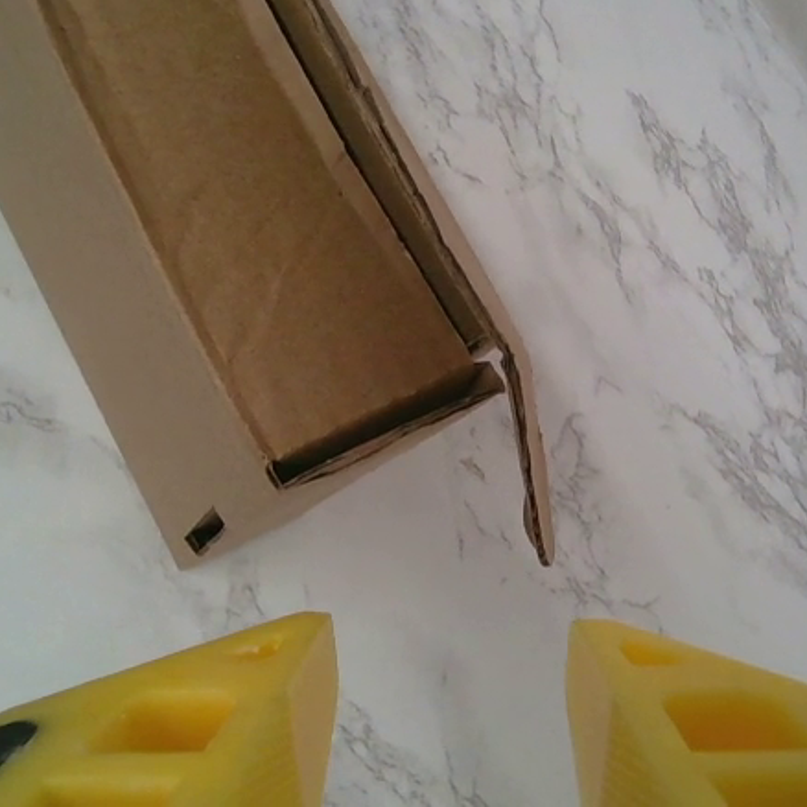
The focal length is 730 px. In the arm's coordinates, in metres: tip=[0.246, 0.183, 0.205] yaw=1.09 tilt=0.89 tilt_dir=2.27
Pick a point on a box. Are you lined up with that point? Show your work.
Box: at (279, 314)
Going straight down, the gripper lands at: (224, 653)
Error right in the image ≈ -0.021 m (as if seen from straight overhead; perspective puts the point's pixel right of the landing spot)
Error up in the image ≈ 0.057 m
Image right, in the arm's axes = (cos(yaw), sin(yaw)) = (cos(1.09), sin(1.09)) = (0.462, 0.887)
Image up, in the arm's axes = (-sin(yaw), cos(yaw)) = (-0.887, 0.462)
Move = error right * image right + error up * image up = -0.021 * (0.462, 0.887) + 0.057 * (-0.887, 0.462) = (-0.060, 0.008) m
New position = tip + move = (0.246, 0.183) + (-0.060, 0.008) = (0.186, 0.191) m
Distance to move = sqrt((-0.060)^2 + 0.008^2) = 0.061 m
Lined up (within 0.02 m)? 0.061 >= 0.02, so no
